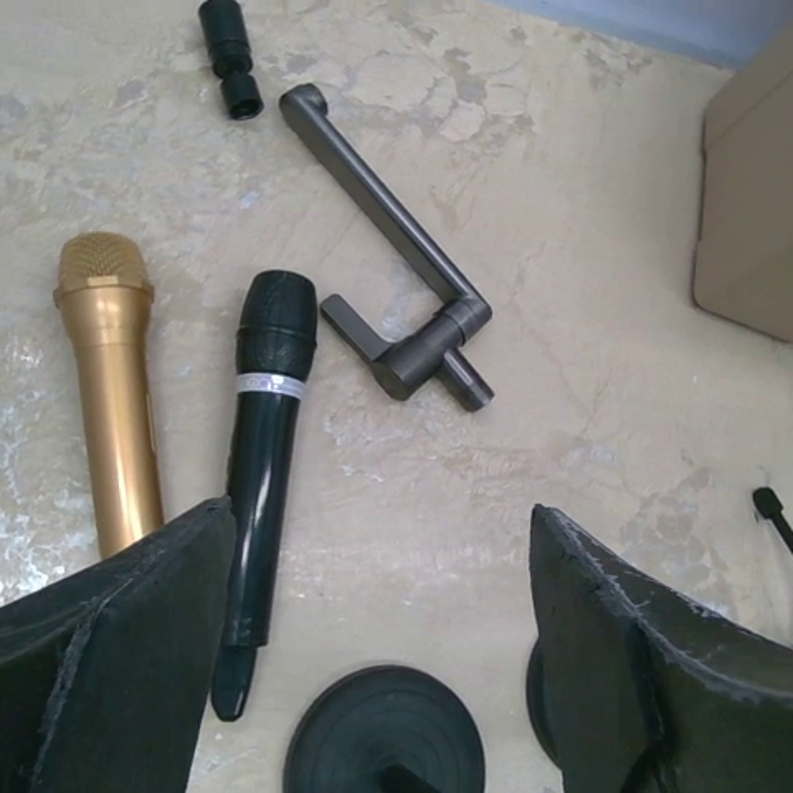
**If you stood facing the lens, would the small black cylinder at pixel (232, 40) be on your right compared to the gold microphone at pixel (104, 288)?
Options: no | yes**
no

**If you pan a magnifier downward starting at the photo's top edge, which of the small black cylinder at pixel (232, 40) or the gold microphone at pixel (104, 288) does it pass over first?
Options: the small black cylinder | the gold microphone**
the small black cylinder

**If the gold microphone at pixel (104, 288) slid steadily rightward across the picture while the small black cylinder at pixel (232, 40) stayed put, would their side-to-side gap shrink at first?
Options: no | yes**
yes

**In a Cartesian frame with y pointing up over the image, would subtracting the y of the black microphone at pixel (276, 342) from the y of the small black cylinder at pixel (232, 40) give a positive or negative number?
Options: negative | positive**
positive

